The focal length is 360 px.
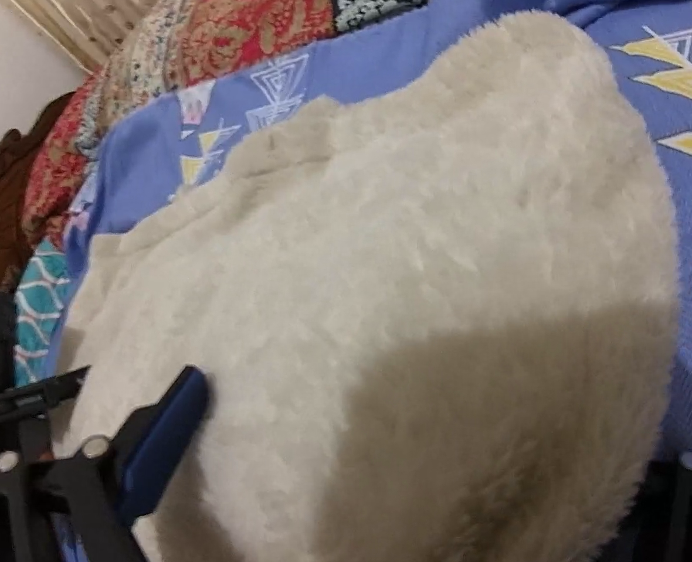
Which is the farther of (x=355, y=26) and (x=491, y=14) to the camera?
(x=355, y=26)

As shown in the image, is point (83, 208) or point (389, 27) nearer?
point (389, 27)

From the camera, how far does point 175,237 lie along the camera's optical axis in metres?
0.241

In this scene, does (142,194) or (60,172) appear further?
(60,172)

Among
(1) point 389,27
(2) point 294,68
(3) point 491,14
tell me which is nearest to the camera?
(3) point 491,14

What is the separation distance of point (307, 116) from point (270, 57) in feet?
0.606

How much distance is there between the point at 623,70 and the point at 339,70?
20.7 centimetres

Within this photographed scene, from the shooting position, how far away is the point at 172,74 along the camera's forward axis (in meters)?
0.383

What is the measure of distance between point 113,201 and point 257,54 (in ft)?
1.281

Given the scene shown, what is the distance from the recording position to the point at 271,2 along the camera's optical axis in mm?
283

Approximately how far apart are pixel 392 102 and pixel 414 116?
0.016m

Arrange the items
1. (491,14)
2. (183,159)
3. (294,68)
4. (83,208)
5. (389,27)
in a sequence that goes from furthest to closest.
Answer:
1. (83,208)
2. (183,159)
3. (294,68)
4. (389,27)
5. (491,14)

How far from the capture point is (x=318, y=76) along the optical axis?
0.877ft

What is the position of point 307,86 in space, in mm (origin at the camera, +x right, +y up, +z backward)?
(-33, 165, -275)

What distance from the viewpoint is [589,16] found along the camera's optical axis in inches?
5.32

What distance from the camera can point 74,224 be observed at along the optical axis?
621 millimetres

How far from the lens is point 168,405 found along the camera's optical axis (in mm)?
90

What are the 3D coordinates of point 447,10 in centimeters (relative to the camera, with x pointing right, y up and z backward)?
(5.8, 15.5, -15.9)

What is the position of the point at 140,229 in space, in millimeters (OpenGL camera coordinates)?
(-185, 46, -286)

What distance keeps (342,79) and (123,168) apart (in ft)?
1.441

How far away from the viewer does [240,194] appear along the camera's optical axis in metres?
0.205

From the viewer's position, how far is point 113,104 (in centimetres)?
50.2

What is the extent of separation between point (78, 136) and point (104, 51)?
0.725m
